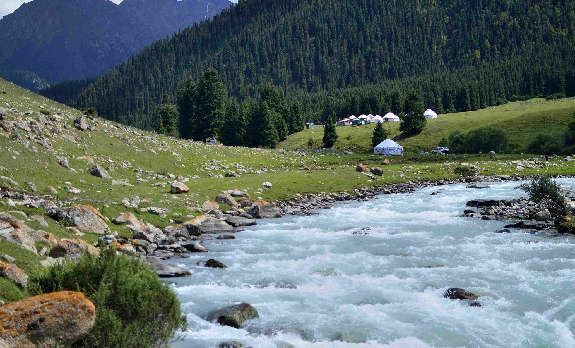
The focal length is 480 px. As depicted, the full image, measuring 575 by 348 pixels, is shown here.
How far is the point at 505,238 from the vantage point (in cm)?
2656

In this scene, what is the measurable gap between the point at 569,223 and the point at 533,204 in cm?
983

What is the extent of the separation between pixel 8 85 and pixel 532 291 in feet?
195

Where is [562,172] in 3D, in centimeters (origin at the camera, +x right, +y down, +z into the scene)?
(3698, -25, 6495)

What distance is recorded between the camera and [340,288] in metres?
18.0

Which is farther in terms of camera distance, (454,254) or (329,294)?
(454,254)

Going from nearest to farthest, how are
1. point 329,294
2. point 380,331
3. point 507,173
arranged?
point 380,331, point 329,294, point 507,173

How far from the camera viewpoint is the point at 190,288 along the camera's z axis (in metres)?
17.5

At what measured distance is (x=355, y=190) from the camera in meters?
50.6

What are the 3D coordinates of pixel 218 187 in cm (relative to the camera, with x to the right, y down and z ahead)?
(-574, 115, 3967)

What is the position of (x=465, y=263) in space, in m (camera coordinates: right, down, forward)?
(7.91, 3.98, 21.42)

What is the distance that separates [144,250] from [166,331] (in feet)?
39.4

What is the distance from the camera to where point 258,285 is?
18.4 meters

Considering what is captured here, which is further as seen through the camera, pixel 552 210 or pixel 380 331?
pixel 552 210

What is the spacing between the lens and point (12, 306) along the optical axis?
901 centimetres

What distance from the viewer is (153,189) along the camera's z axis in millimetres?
34512

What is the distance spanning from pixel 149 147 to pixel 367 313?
3700 cm

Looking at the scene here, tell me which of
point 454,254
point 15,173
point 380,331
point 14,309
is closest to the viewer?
point 14,309

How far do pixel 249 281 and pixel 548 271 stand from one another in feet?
40.4

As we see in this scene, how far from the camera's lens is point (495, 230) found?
2929 centimetres

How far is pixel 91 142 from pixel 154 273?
32.8 m

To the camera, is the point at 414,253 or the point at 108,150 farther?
the point at 108,150

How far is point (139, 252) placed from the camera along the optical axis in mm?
21772
